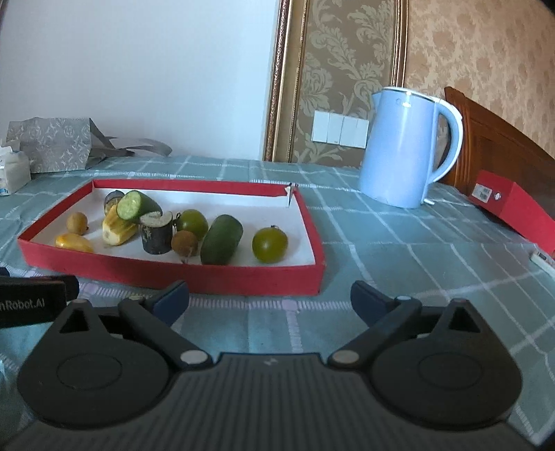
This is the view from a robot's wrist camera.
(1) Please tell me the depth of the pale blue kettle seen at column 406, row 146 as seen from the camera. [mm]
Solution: That's 433 mm.
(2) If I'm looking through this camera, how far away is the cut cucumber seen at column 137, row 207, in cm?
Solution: Estimated at 23.9 cm.
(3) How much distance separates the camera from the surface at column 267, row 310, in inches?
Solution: It's 8.0 in away.
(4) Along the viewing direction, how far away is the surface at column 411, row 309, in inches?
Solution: About 3.0 in.
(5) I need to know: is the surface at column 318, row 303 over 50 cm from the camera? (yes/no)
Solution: no
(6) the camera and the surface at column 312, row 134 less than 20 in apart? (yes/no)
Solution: no
